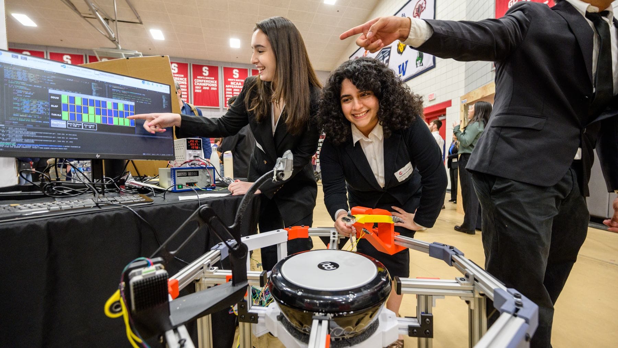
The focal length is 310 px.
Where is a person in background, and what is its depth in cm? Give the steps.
Position in the image: (270, 128)
Edges: (262, 20), (274, 265)
Size in pixels = √((274 − 262)² + (265 − 20)²) = 245 px
Actual size ≈ 114.7 cm
Depth = focal length × actual size / size in pixels = 310 × 114.7 / 245 = 145.1 cm
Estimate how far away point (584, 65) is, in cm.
105.5
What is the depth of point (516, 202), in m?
1.070
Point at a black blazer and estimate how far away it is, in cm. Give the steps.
Position in the image: (269, 151)
Edges: (181, 115), (317, 191)
Size in pixels = √((317 − 181)² + (191 − 115)²) = 156 px
Actual size ≈ 74.0 cm
Depth = focal length × actual size / size in pixels = 310 × 74.0 / 156 = 147.1 cm
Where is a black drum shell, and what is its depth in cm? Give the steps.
Position in the image: (331, 301)
Edges: (273, 297), (383, 302)
Size in pixels = √((383 − 273)² + (302 − 297)²) = 110 px
Actual size ≈ 27.5 cm
Depth = focal length × actual size / size in pixels = 310 × 27.5 / 110 = 77.5 cm
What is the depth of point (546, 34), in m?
1.064
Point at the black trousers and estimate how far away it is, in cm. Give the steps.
Position in the image: (468, 197)
Edges: (462, 153), (473, 229)
Size in pixels = √((473 − 462)² + (229 − 153)²) = 77 px
Actual size ≈ 76.9 cm
Depth = focal length × actual size / size in pixels = 310 × 76.9 / 77 = 309.6 cm
